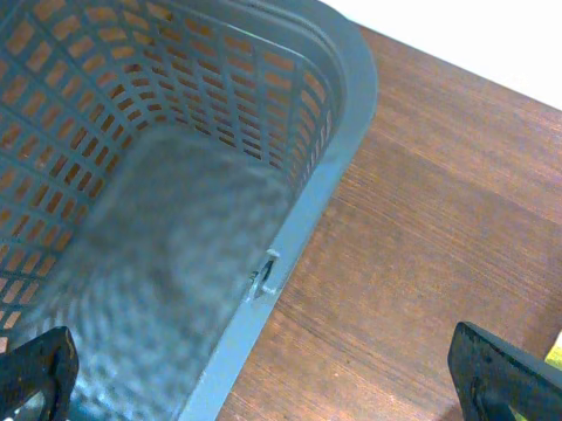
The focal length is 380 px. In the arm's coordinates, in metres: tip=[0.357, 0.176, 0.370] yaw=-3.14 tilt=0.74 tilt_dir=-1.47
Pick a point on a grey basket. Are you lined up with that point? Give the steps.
Grey basket: at (128, 132)
Where the gripper would land, going straight down: (289, 325)
Gap right in the picture: about -0.202 m
Gap up in the picture: about 0.230 m
Picture right, in the arm's axes = (cos(yaw), sin(yaw)) = (cos(-3.14), sin(-3.14)) = (-1.000, -0.002)
Picture up, in the arm's axes = (-sin(yaw), cos(yaw)) = (0.002, -1.000)
Move = gap right * picture right + gap up * picture up = -0.202 * (-1.000, -0.002) + 0.230 * (0.002, -1.000) = (0.202, -0.230) m
New position = tip + move = (0.357, 0.176) + (0.202, -0.230) = (0.559, -0.054) m
Length of the move = sqrt(0.202^2 + (-0.230)^2) = 0.306 m
Lined up (within 0.02 m)? 0.306 >= 0.02, so no
